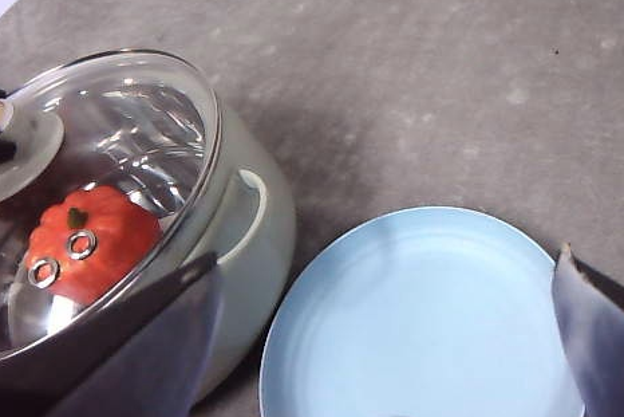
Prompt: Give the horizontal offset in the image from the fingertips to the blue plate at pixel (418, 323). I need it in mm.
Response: 20 millimetres to the right.

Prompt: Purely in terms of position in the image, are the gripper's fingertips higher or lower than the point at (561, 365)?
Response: Higher.

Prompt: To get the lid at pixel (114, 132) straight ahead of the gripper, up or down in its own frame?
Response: Down.

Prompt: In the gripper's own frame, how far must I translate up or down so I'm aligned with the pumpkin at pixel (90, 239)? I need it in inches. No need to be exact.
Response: 5 inches down.

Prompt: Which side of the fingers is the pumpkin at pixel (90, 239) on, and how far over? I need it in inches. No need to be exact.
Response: 7 inches to the left.

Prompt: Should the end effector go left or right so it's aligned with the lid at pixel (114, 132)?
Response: Left.

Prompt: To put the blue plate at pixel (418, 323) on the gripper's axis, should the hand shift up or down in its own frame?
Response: Down.

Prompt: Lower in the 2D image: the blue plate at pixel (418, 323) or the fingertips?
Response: The blue plate at pixel (418, 323).

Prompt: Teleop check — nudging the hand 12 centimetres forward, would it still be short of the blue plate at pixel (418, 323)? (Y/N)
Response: Y.

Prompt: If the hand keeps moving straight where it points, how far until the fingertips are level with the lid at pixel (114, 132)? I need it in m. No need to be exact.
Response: 0.33 metres.

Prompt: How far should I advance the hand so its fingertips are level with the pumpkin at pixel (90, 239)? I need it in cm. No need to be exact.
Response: 22 centimetres.

